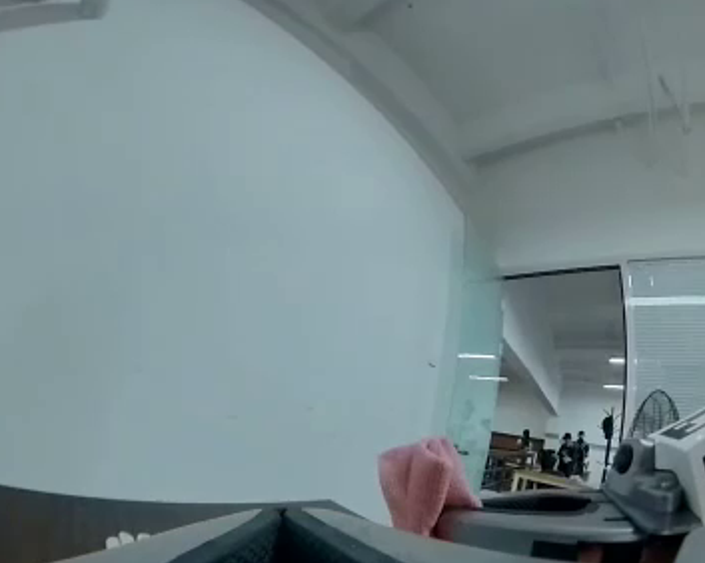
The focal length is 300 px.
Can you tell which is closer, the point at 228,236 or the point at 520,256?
the point at 228,236

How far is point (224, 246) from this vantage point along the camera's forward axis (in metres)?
0.83

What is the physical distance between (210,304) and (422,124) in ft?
7.72

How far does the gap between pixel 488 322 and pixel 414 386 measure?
1.14 meters

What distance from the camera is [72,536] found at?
9.75 inches

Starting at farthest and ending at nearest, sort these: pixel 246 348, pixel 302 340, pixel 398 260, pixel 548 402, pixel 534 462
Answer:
pixel 548 402 > pixel 534 462 > pixel 398 260 > pixel 302 340 > pixel 246 348

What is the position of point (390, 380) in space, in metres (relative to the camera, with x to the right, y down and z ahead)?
(0.179, 0.429, 1.305)

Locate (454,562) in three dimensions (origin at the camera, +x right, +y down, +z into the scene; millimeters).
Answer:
(29, 65, 54)

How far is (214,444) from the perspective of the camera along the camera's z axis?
0.66 metres

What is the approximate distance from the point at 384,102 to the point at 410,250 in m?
1.18

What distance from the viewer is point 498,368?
237.7cm

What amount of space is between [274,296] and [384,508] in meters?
1.07

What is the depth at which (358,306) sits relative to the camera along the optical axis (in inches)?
48.19

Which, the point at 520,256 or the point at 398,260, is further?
the point at 520,256

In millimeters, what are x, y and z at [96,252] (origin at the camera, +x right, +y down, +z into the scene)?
(-580, -104, 564)

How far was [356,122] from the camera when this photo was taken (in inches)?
59.03

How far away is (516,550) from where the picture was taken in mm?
102

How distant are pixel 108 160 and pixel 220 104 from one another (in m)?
0.43

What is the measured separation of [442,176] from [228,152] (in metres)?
1.88

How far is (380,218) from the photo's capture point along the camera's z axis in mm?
1461

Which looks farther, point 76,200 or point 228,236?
point 228,236

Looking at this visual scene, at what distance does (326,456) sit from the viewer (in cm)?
94.7

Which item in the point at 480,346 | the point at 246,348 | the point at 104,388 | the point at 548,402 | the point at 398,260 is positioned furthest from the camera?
the point at 548,402
